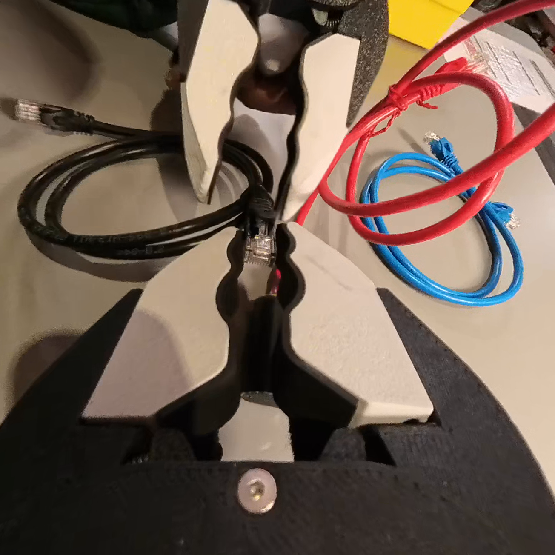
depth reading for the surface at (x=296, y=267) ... 102 mm
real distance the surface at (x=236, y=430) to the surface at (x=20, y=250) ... 138 mm
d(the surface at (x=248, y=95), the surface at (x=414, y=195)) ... 118 mm
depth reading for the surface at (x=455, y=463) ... 61 mm
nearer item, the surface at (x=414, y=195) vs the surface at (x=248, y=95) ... the surface at (x=414, y=195)
